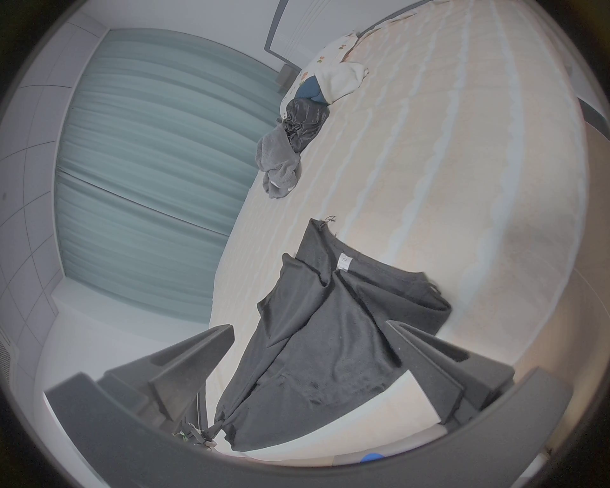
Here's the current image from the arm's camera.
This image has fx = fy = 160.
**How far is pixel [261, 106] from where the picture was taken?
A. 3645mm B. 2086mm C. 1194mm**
C

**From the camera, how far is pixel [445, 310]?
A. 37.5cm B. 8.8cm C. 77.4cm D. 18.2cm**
B

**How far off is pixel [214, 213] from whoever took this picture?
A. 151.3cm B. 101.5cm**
A

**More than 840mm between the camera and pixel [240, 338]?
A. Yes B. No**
B

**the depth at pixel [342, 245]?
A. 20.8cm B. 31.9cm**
A

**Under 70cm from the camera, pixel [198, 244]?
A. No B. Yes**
A

